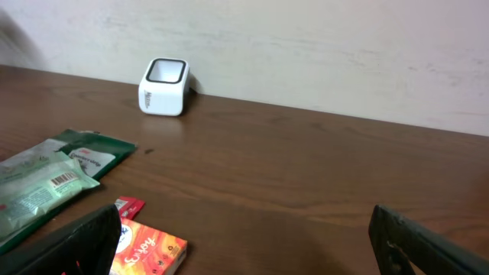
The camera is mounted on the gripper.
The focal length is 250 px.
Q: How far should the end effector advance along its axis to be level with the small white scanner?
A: 407 mm
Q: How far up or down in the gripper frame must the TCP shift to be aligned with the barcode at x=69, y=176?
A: down: 94 mm
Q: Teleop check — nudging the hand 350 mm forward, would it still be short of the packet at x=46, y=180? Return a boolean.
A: false
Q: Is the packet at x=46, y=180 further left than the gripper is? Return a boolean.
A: true
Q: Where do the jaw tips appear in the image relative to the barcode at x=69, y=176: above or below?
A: below
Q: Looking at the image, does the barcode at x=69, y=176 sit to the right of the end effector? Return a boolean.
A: false
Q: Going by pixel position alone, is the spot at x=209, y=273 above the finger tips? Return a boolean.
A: false
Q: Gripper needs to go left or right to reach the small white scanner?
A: left
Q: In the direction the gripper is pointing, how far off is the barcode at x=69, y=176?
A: 174 mm
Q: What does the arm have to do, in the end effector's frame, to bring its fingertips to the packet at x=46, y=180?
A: left: 224 mm; down: 91 mm; forward: 160 mm
